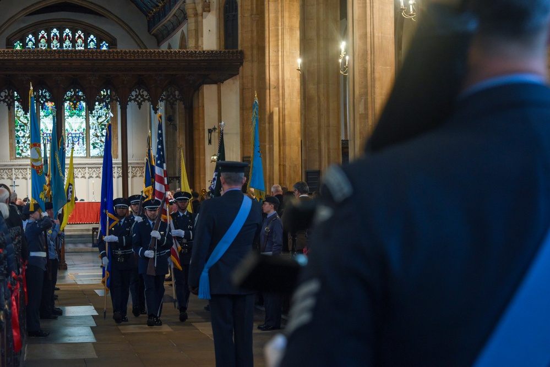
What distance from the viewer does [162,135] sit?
10.6m

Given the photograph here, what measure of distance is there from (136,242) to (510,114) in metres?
8.37

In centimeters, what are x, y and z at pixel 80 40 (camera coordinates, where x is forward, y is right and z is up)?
(3541, -894, 656)

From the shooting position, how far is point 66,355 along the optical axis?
7.11 m

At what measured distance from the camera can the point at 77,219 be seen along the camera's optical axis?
89.0 feet

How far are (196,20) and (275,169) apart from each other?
10.3 m

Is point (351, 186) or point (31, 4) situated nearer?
point (351, 186)

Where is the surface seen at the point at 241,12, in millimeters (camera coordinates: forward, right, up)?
(19562, -853, 4337)

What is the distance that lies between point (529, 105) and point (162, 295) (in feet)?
27.1

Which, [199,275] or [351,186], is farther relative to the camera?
[199,275]

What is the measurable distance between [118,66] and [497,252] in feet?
63.3

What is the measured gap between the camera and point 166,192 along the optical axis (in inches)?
362

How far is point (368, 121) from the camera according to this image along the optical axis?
10.7m

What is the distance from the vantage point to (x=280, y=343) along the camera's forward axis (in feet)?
3.36

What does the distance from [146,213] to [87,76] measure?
11.2 metres

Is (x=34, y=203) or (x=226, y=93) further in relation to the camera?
(x=226, y=93)

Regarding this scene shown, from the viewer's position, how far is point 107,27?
115 feet

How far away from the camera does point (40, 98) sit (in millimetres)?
19734

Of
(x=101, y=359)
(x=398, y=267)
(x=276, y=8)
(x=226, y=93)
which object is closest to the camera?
(x=398, y=267)

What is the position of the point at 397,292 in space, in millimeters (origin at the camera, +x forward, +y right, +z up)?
(875, 139, -124)

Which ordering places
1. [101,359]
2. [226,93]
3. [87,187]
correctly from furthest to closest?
[87,187], [226,93], [101,359]

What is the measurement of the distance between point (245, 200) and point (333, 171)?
451cm

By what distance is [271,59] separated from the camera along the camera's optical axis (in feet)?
53.8
